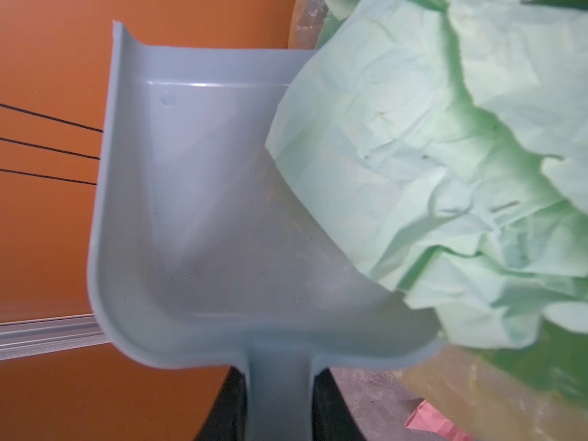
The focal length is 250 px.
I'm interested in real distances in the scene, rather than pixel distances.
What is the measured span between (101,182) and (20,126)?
10.80 inches

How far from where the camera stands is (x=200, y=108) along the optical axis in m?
0.118

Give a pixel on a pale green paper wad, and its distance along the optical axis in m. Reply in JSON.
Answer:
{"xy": [450, 172], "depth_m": 0.069}

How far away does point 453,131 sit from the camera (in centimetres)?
7.0

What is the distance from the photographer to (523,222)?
0.064 meters

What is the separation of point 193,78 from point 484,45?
0.375ft

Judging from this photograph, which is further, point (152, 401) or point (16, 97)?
point (152, 401)

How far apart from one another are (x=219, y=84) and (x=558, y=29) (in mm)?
117

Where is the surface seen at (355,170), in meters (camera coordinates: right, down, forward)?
(0.019, -0.015, 0.079)

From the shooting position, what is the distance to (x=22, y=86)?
0.699 feet

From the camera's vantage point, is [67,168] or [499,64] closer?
[499,64]

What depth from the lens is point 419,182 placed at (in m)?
0.071

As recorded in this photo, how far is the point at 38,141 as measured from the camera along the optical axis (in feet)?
0.813

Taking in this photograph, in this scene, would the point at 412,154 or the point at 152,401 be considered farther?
the point at 152,401

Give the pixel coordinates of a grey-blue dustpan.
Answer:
(202, 229)

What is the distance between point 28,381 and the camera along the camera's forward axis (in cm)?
40.4

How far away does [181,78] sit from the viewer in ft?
0.384

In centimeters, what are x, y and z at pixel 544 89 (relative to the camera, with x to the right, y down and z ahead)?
(5.9, -2.9, 6.2)

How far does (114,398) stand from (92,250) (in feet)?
1.838
